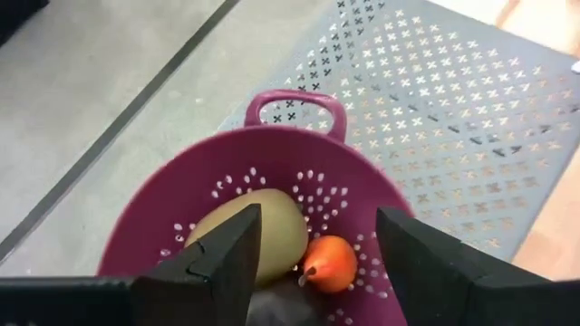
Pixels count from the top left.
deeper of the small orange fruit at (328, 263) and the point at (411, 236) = small orange fruit at (328, 263)
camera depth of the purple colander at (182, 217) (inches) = 6.4
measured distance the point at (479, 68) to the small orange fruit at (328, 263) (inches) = 7.1
